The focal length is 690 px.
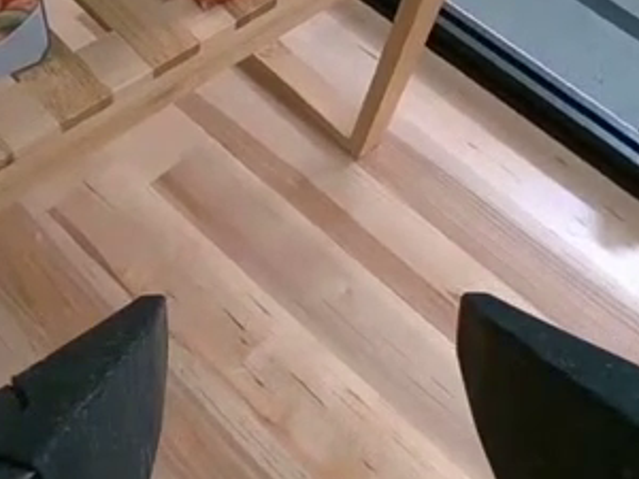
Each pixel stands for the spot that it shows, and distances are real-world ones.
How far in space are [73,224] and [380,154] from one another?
164mm

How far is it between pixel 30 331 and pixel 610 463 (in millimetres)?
274

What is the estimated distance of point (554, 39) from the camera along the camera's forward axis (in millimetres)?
1640

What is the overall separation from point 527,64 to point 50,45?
0.307 m

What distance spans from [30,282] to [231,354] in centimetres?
9.8

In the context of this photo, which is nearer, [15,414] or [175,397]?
[15,414]

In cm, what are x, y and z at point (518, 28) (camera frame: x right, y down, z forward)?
(45.6, -49.2, 163.5)

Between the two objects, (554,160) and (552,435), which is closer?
(552,435)

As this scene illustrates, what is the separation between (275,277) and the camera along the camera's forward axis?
332 millimetres

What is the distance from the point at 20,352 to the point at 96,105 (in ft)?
0.580

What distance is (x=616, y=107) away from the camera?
5.142ft

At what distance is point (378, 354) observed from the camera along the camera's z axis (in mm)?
324

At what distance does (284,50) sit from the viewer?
39.2 centimetres

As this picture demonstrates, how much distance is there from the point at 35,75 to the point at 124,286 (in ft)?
0.566

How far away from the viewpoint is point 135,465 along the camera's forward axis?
0.085 metres

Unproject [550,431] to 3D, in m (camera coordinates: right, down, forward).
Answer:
(0.026, 0.022, 0.083)

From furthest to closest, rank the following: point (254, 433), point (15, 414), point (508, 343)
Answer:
point (254, 433)
point (508, 343)
point (15, 414)

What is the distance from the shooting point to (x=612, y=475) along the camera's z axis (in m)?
0.073

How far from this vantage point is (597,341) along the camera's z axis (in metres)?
0.347

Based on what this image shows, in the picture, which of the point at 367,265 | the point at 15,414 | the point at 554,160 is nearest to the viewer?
the point at 15,414

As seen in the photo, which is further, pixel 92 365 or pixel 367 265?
pixel 367 265

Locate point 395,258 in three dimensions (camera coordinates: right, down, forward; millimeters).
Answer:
(36, 9, 349)

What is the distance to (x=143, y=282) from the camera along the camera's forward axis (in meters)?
0.318
